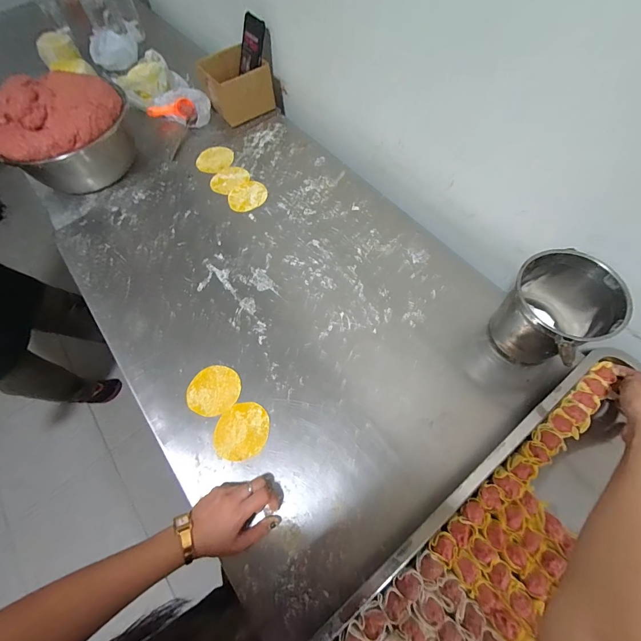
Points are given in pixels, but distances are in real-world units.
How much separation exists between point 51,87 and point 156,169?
0.693ft

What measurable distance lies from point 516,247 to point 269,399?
481 mm

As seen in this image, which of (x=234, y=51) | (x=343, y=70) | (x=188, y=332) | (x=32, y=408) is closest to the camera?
(x=188, y=332)

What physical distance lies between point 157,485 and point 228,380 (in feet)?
3.47

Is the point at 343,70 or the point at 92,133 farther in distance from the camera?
the point at 343,70

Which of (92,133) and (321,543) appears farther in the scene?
(92,133)

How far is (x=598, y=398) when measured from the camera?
0.46 meters

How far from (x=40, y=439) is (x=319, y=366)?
1.32 m

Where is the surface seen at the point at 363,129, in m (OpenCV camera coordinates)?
(0.091, -0.407, 0.708)

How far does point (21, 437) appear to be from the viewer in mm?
1243

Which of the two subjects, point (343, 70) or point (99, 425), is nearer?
point (343, 70)

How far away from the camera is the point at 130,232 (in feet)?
2.31

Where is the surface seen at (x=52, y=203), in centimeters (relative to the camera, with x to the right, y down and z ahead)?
(-60.9, -26.5, 75.3)

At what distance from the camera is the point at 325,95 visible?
74.9cm

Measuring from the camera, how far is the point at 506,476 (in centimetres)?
43.1

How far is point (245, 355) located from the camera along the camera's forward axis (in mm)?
565

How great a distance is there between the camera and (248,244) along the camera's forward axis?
0.67 meters

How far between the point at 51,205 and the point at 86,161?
0.529 feet

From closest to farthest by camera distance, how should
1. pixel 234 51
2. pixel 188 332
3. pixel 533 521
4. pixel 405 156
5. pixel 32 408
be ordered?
pixel 533 521 → pixel 188 332 → pixel 405 156 → pixel 234 51 → pixel 32 408

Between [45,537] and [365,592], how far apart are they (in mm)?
1407

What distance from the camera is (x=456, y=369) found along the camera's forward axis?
21.16 inches

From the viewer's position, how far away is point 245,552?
43.6 centimetres

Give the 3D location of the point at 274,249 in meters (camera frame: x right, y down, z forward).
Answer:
(-0.091, -0.140, 0.656)
